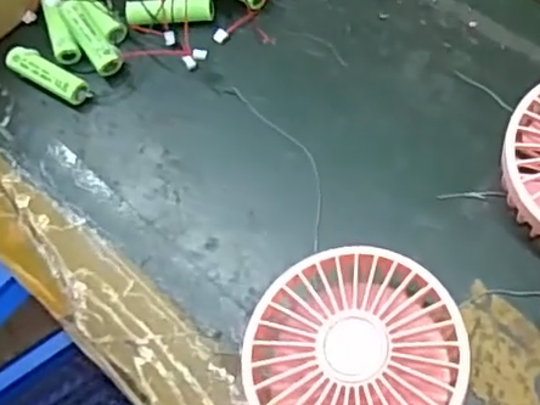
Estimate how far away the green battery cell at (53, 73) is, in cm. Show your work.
Edges: (9, 50), (87, 99)
Actual span ≈ 5.3 cm
Span in the image = sqrt((87 - 9)^2 + (99 - 50)^2) = 92 px
Focal length ≈ 700 px
Distance = focal length * actual span / span in the image = 700 * 5.3 / 92 = 40.3 cm
